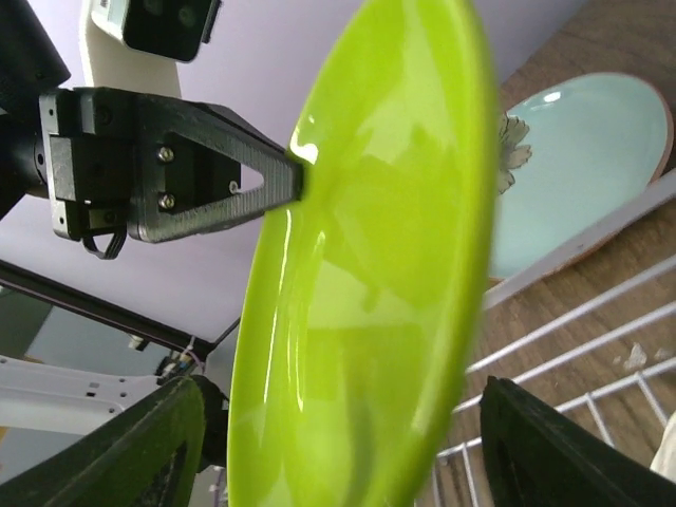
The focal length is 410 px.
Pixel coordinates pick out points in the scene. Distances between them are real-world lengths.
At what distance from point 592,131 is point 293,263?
30.1 centimetres

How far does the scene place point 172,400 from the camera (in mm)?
79

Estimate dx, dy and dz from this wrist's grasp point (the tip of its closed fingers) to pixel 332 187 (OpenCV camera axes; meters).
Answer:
(-0.003, -0.060, 0.065)

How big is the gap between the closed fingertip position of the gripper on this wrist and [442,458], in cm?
26.4

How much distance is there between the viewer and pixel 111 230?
198mm

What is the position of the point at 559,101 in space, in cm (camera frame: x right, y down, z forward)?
(20.3, -13.8, 37.2)

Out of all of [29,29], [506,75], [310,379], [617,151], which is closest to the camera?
[310,379]

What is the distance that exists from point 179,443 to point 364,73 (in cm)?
11.3

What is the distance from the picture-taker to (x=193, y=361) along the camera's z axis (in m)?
0.852

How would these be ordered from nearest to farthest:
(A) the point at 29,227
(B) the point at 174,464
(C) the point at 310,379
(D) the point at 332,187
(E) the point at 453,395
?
(E) the point at 453,395 < (B) the point at 174,464 < (C) the point at 310,379 < (D) the point at 332,187 < (A) the point at 29,227

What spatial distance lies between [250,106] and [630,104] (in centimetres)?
42.3

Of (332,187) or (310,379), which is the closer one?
(310,379)

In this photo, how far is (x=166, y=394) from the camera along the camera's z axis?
80 millimetres

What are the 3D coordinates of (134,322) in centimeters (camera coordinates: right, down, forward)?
(-39.3, 13.5, 80.0)

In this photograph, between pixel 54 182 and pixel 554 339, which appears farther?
pixel 554 339

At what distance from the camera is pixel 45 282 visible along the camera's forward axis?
0.727 m

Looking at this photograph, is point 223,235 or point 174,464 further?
point 223,235

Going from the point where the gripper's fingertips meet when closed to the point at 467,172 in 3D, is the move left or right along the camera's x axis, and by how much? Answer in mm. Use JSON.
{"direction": "right", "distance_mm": 17}

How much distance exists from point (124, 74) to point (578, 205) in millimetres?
319

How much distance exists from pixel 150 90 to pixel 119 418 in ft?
0.606

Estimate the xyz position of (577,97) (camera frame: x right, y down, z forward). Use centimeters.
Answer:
(21.1, -13.6, 35.6)

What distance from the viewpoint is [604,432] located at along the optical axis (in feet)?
0.778

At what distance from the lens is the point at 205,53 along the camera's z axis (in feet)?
1.657

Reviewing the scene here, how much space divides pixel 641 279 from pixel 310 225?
19.9cm

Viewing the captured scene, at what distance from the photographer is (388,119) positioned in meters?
0.121

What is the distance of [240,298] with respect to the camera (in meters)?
0.791

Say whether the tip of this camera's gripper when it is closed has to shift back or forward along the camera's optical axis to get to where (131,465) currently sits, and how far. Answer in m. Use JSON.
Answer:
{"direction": "back", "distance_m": 0.031}
